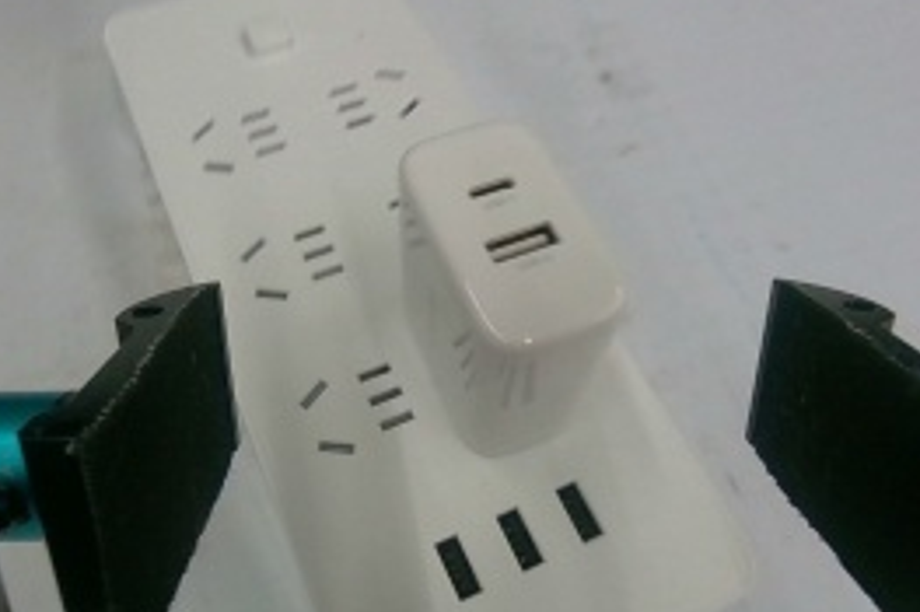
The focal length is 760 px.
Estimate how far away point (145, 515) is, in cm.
8.3
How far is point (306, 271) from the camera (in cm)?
17.8
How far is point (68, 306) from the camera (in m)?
0.205
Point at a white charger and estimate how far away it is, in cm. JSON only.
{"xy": [512, 288], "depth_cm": 12.1}
